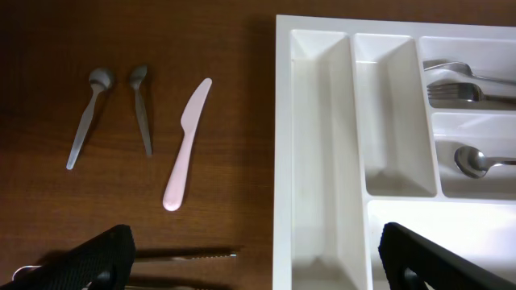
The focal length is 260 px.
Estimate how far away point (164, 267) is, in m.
0.286
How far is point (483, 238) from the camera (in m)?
0.306
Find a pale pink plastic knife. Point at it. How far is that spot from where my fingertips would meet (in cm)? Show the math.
Where the fingertips would meet: at (255, 238), depth ≈ 9.5 cm
Pale pink plastic knife: at (174, 192), depth ≈ 30.4 cm
Forward = object depth - fingertip depth = 30.4 - 9.5 = 20.9 cm
Right of the fingertips ≈ -9.6 cm
Down from the fingertips ≈ 2.0 cm
Straight-line distance = √(forward² + right² + down²) = √(20.9² + (-9.6)² + 2.0²) = 23.1 cm
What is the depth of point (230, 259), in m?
0.291
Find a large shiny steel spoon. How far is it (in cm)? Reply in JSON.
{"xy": [473, 163], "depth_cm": 32.5}
